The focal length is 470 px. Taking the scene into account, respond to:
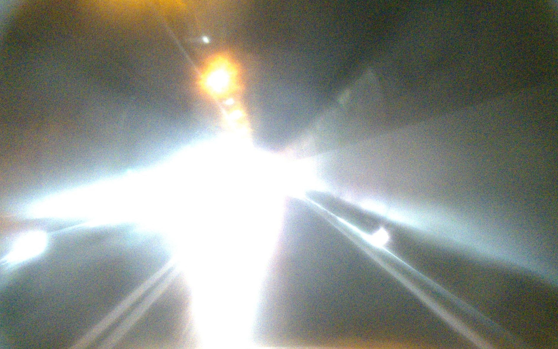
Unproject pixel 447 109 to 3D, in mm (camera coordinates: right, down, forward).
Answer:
(3476, -1269, 9726)

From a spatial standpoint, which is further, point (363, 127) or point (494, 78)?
point (363, 127)

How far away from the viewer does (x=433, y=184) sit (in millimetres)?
10752

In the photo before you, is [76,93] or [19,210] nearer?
[19,210]

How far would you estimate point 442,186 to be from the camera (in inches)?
400

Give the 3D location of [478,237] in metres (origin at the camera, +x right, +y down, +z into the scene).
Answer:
(3.39, 1.03, 8.05)

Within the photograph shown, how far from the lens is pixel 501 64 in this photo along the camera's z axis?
7.36 meters

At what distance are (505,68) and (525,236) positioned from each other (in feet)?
8.15

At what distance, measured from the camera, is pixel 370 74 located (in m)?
15.0

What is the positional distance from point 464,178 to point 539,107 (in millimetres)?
2678

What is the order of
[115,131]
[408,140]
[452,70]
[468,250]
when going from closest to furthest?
1. [468,250]
2. [452,70]
3. [408,140]
4. [115,131]

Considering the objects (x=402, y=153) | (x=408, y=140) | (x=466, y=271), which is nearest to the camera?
(x=466, y=271)

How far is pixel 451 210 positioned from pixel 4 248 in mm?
8109

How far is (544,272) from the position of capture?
6085 millimetres

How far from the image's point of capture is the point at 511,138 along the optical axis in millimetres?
7429

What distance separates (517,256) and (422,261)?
4.44 feet

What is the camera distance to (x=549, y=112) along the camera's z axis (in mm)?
6343

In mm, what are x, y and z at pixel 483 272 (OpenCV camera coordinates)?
(2990, 1367, 6892)

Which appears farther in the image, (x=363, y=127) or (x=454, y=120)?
(x=363, y=127)

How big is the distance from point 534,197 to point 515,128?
1.06 metres

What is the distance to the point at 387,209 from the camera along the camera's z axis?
1465 centimetres

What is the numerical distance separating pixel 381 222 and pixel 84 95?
1068 cm

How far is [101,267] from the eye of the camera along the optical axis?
5.68 meters
